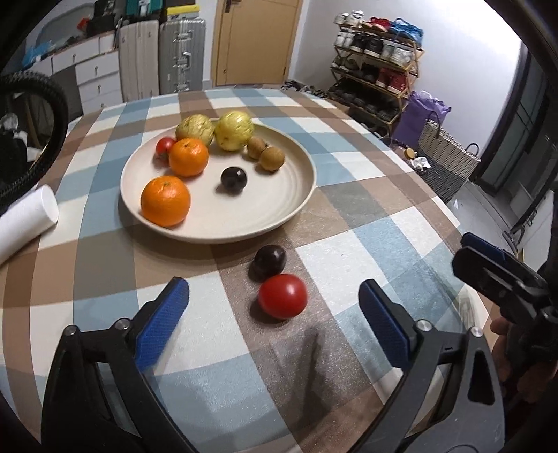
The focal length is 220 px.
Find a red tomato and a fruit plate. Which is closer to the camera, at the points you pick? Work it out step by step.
Red tomato: at (281, 296), depth ≈ 12.4 cm
Fruit plate: at (219, 217), depth ≈ 18.3 cm
Comparison: 12.4 < 18.3
Closer to the camera: red tomato
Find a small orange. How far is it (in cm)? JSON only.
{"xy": [165, 197], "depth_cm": 14.5}
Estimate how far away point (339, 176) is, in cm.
26.2
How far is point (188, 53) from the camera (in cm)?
113.7
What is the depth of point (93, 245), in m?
0.142
